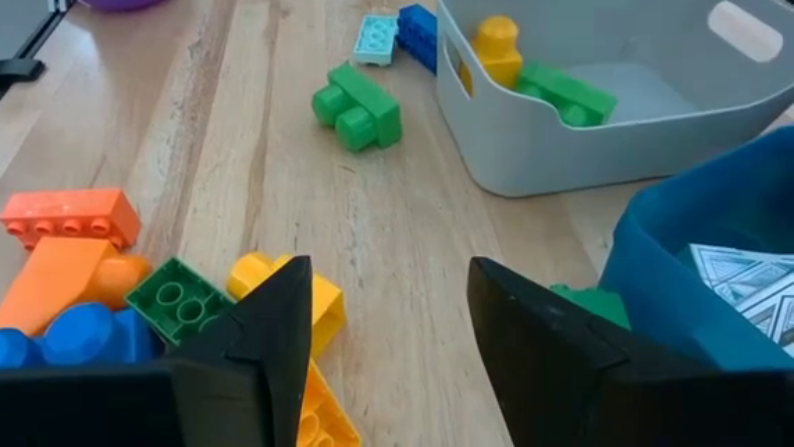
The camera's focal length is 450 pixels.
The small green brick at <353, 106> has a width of 0.06 meters.
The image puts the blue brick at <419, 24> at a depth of 0.36 meters.
